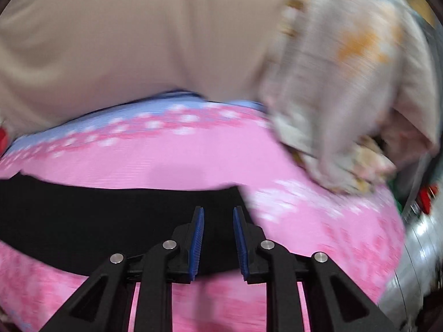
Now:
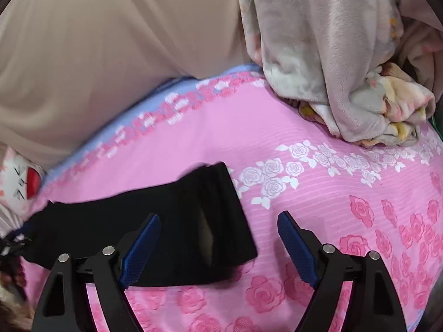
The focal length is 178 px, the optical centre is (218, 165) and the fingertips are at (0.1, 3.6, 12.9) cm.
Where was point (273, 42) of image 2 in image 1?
[293, 99]
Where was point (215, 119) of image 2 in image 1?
[226, 144]
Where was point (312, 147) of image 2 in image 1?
[299, 185]
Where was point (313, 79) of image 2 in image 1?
[311, 137]
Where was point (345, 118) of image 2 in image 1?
[326, 171]
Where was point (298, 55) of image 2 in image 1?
[307, 116]
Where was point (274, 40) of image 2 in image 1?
[294, 98]
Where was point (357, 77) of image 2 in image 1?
[344, 146]
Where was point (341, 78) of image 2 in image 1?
[333, 146]
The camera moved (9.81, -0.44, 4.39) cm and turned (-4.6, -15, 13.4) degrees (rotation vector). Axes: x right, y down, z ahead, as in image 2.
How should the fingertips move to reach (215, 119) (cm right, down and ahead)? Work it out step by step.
In image 1: (226, 144)
Lens distortion: small
Without the rotation = (226, 144) rotated by (4.6, 15, -13.4) degrees = (267, 121)
Shift in x = 267 - 215 = 52 px
Pixels from centre = 267 - 218 = 49 px
Depth = (focal length * move right - pixels from centre * move ahead) / shift = (178 * 9.81 - 49 * 4.39) / 52 = (1746.18 - 215.11) / 52 = 1531.07 / 52 = 29.4 cm
Right of the camera ~ -0.5 cm
Down from the camera ~ -7.8 cm
Offset = (right, down, depth) - fingertips = (-0.5, -7.8, 29.4) - (0.1, 3.6, 12.9) = (-0.6, -11.4, 16.5) cm
Between the fingers? no
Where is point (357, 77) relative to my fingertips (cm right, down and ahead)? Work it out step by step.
In image 1: (344, 146)
Lens distortion: too large to triangulate
Estimated depth ~ 14.8 cm
Right of the camera ~ 17.1 cm
Down from the camera ~ -10.8 cm
Offset = (right, down, depth) - fingertips = (17.1, -10.8, 14.8) - (0.1, 3.6, 12.9) = (17.0, -14.4, 1.9) cm
Between the fingers? no
